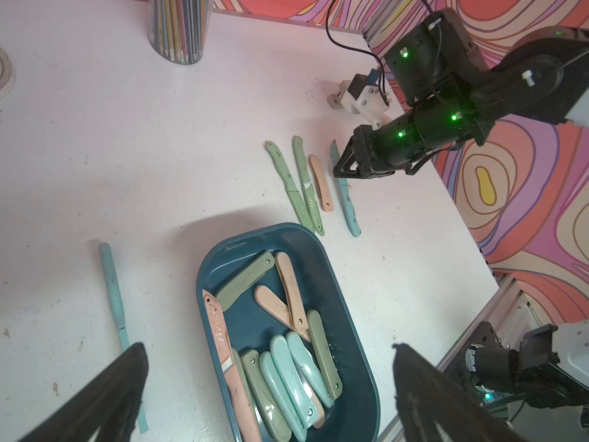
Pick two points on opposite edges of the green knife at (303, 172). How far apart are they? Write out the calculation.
True size ≈ 16.6 cm
Edges: (295, 136), (318, 233)
Size in the image = √((318 − 295)² + (233 − 136)²) = 100 px
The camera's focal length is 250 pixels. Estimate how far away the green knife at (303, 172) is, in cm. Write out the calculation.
Distance = focal length × true size / size in the image = 250 × 16.6 / 100 = 41.5 cm
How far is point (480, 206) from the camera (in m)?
0.616
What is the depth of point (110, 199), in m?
0.284
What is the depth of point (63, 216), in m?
0.260
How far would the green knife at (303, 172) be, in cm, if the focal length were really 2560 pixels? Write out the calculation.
Distance = focal length × true size / size in the image = 2560 × 16.6 / 100 = 425.0 cm
